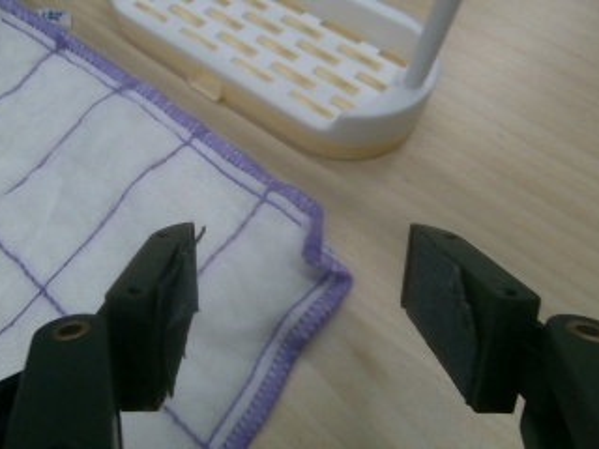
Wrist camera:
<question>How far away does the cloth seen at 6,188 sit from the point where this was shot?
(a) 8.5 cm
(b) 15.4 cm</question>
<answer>b</answer>
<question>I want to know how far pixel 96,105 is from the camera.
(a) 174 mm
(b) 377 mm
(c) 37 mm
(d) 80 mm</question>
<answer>a</answer>
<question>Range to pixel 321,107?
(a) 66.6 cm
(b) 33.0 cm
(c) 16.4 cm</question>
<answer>c</answer>
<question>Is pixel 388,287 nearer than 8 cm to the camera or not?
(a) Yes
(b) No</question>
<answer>b</answer>
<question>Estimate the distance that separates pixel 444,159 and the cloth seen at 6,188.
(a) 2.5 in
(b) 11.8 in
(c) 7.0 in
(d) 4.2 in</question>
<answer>c</answer>
